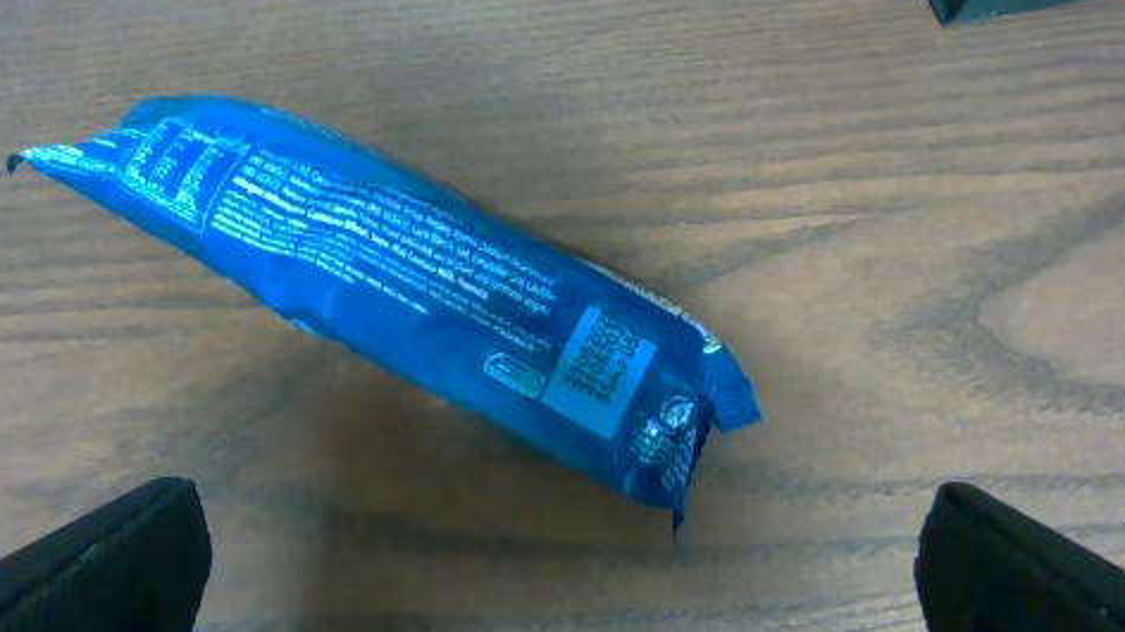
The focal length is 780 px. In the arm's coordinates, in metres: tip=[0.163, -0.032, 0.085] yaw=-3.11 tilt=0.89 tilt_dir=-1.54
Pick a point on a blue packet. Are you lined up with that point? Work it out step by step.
Blue packet: pixel (542, 342)
Spot straight below the gripper: (549, 566)
Error right in the image: about -0.002 m
Error up in the image: about 0.043 m
Image right, in the arm's axes = (cos(yaw), sin(yaw)) = (cos(-3.11), sin(-3.11)) = (-1.000, -0.032)
Image up, in the arm's axes = (-sin(yaw), cos(yaw)) = (0.032, -1.000)
Move = error right * image right + error up * image up = -0.002 * (-1.000, -0.032) + 0.043 * (0.032, -1.000) = (0.003, -0.043) m
Target = tip + move = (0.163, -0.032) + (0.003, -0.043) = (0.166, -0.075) m
Distance to move = sqrt(0.003^2 + (-0.043)^2) = 0.043 m
Lined up (within 0.02 m)? 0.043 >= 0.02, so no
